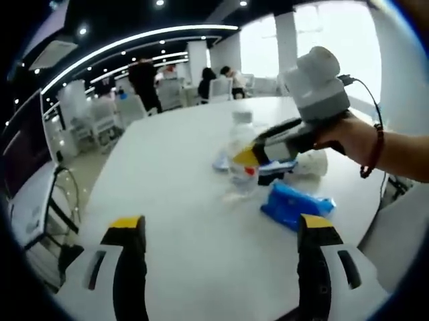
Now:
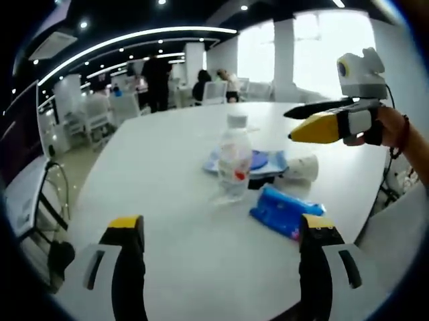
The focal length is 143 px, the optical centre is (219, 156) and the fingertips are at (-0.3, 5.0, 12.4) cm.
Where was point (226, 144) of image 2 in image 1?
[233, 141]
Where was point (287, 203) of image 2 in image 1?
[298, 199]
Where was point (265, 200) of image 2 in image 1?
[275, 196]
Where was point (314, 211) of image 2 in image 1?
[324, 206]
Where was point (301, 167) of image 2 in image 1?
[309, 162]
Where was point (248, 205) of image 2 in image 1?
[258, 201]
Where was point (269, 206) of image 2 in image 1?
[279, 202]
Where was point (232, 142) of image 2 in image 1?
[239, 138]
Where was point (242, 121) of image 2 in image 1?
[247, 117]
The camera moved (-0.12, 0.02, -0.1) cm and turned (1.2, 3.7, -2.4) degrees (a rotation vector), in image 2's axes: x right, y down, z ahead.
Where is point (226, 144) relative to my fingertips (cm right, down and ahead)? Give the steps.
In image 1: (233, 141)
Lens distortion: small
Without the rotation = (233, 141) rotated by (-1.2, -3.7, 2.4) degrees = (224, 144)
Parallax in x = 224 − 226 = -2 px, too small to triangulate
Depth ≈ 22.3 cm
Right of the camera ≈ 1.0 cm
Down from the camera ≈ -2.0 cm
Offset = (right, down, depth) − fingertips = (1.0, -2.0, 22.3) − (-0.3, 5.0, 12.4) = (1.3, -7.0, 9.9) cm
Would closing now pinch that exact spot? no
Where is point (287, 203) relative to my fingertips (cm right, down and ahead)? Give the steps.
In image 1: (298, 199)
Lens distortion: too large to triangulate
Depth ≈ 22.4 cm
Right of the camera ≈ 12.1 cm
Down from the camera ≈ 8.4 cm
Offset = (right, down, depth) − fingertips = (12.1, 8.4, 22.4) − (-0.3, 5.0, 12.4) = (12.4, 3.4, 10.0) cm
Would closing now pinch that exact spot? no
